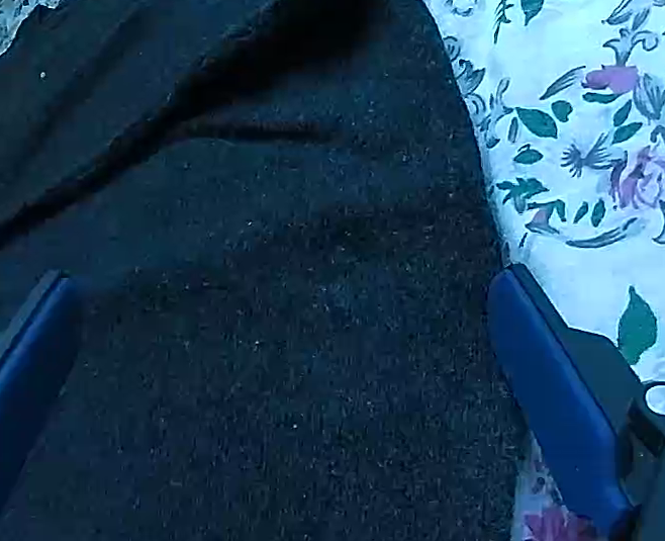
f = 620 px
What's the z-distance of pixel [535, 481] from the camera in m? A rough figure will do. 0.11 meters.
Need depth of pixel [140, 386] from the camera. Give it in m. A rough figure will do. 0.18 meters.
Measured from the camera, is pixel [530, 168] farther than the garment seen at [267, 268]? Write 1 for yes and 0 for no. 0
